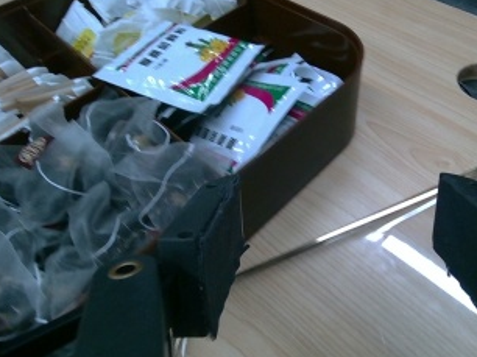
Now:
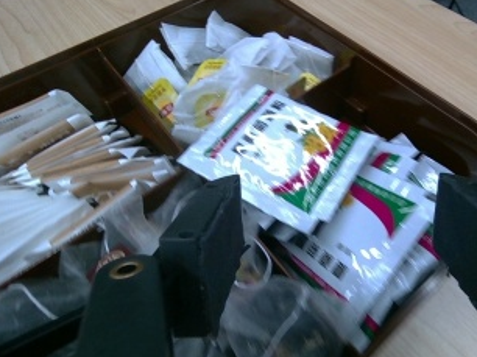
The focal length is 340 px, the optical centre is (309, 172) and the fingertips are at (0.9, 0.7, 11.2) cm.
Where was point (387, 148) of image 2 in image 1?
[279, 62]
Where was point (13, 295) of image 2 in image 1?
out of view
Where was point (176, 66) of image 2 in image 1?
[100, 20]
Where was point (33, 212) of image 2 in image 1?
out of view
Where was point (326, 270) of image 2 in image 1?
[221, 146]
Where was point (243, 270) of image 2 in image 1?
[144, 141]
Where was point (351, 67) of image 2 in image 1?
[248, 4]
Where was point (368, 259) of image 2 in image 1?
[254, 130]
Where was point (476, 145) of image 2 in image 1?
[345, 46]
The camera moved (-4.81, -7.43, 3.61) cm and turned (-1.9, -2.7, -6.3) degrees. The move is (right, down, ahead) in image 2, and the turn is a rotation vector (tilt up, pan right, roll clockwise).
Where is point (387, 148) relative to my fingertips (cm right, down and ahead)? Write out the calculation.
Same point in image 1: (279, 62)
Lens distortion: small
Corrected for the turn = (279, 62) rotated by (1.9, 2.7, 6.3) degrees = (308, 48)
Shift in y = 48 - 148 = -100 px
Pixels from centre = 48 - 172 = -124 px
Depth = (focal length × move down - pixels from centre × move ahead) / shift = (340 × (-7.43) - (-124) × 3.61) / (-100) = (-2526.2 - (-447.64)) / (-100) = -2078.56 / (-100) = 20.8 cm
Right of the camera = (x - centre x) × depth / focal length = (387 - 309) × 20.8 / 340 = 4.8 cm
Down from the camera = (y - centre y) × depth / focal length = (148 - 172) × 20.8 / 340 = -1.5 cm
Offset = (right, down, depth) - fingertips = (4.8, -1.5, 20.8) - (0.9, 0.7, 11.2) = (3.9, -2.2, 9.6) cm
Between the fingers? no
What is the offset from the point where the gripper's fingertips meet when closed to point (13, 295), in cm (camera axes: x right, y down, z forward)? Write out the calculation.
Same point in image 1: out of view, so can't triangulate
Depth ≈ 14.2 cm
Right of the camera ≈ -12.5 cm
Down from the camera ≈ 5.2 cm
Offset = (right, down, depth) - fingertips = (-12.5, 5.2, 14.2) - (0.9, 0.7, 11.2) = (-13.4, 4.5, 3.0) cm
Between the fingers? no
